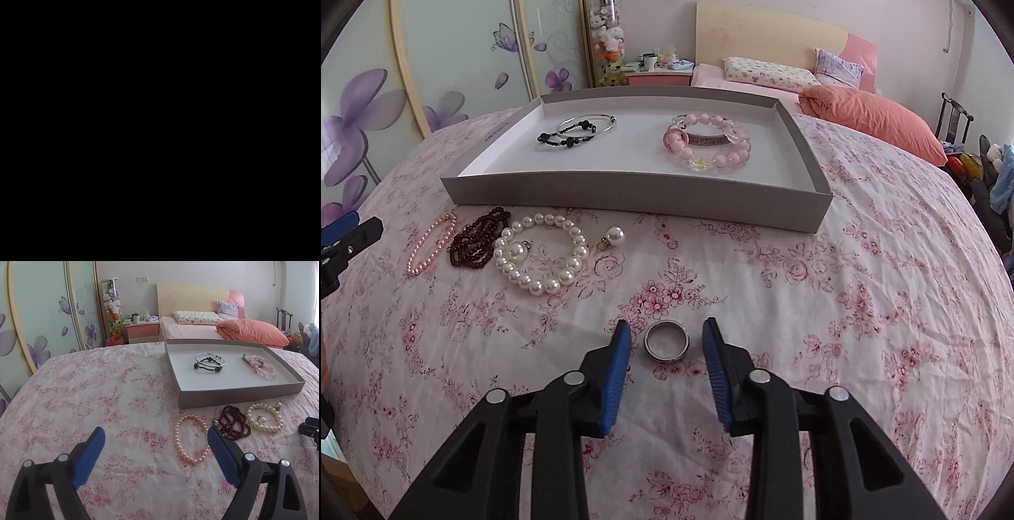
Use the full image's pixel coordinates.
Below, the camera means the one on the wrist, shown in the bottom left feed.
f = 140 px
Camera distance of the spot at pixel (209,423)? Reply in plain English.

It's roughly 188 mm from the lens.

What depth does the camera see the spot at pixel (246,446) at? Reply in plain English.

152 mm, roughly.

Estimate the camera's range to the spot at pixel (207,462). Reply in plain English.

144 mm, roughly.

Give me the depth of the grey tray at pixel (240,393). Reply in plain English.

195 mm.

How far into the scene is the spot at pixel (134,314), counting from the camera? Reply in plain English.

Its depth is about 1867 mm.

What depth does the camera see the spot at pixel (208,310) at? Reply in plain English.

Roughly 1888 mm from the viewpoint.

